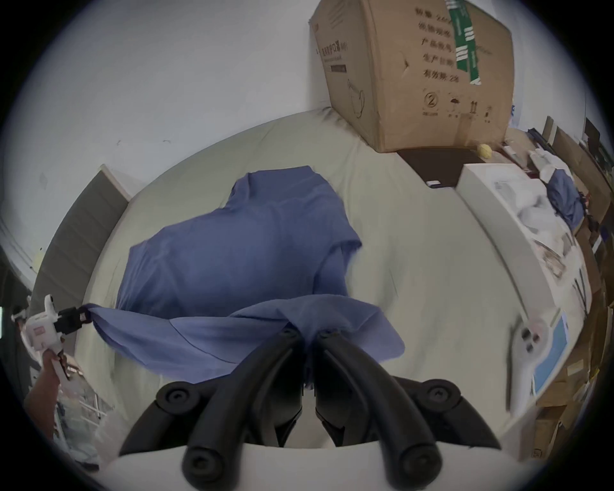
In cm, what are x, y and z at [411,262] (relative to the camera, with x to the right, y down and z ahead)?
(14.1, 2.3, 22.0)

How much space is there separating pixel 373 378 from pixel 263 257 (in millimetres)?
234

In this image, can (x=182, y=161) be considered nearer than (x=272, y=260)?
No

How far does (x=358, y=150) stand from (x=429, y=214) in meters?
0.257

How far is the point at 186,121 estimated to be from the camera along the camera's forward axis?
0.682 meters

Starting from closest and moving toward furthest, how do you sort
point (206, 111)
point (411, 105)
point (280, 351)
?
1. point (280, 351)
2. point (411, 105)
3. point (206, 111)

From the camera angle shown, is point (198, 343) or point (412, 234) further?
point (412, 234)

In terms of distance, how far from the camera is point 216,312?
22.2cm

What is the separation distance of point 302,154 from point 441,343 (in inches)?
19.47

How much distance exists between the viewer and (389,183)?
0.317m

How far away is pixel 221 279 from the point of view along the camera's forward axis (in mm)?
257

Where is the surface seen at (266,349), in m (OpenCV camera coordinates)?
(-0.018, 0.046, 0.071)

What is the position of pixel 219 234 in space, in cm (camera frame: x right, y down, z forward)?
(-16.5, -2.2, 31.8)

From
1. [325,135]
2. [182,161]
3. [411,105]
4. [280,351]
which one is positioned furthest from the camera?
[182,161]

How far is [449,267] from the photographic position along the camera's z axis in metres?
0.200

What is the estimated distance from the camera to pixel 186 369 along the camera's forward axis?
173 millimetres

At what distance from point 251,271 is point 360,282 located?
15.3 centimetres

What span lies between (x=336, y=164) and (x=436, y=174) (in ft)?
0.744

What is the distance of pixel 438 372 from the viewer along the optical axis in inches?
5.30

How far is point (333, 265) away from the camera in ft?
0.760

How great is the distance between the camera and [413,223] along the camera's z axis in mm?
254

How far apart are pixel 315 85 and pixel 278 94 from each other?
0.188m
